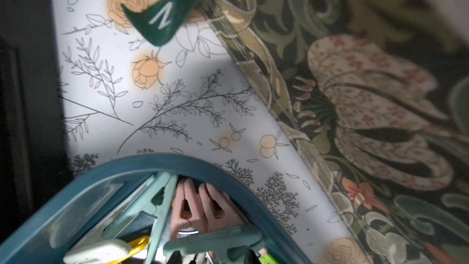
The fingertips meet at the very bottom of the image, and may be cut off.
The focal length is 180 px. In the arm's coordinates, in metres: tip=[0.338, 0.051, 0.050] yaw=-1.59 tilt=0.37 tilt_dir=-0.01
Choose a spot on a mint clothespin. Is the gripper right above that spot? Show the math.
Mint clothespin: pixel (212, 240)
Where the gripper would land: (212, 253)
Error right in the image ≈ 0.001 m
Error up in the image ≈ 0.007 m
Image right, in the arm's axes = (cos(yaw), sin(yaw)) = (cos(-1.59), sin(-1.59)) = (-0.019, -1.000)
Image up, in the arm's axes = (-sin(yaw), cos(yaw)) = (1.000, -0.019)
Move = error right × image right + error up × image up = 0.001 × (-0.019, -1.000) + 0.007 × (1.000, -0.019) = (0.007, -0.001) m
Target = tip + move = (0.338, 0.051) + (0.007, -0.001) = (0.345, 0.050) m
Distance to move = √(0.007² + (-0.001)²) = 0.007 m
Lined up (within 0.02 m)? 0.007 < 0.02, so yes
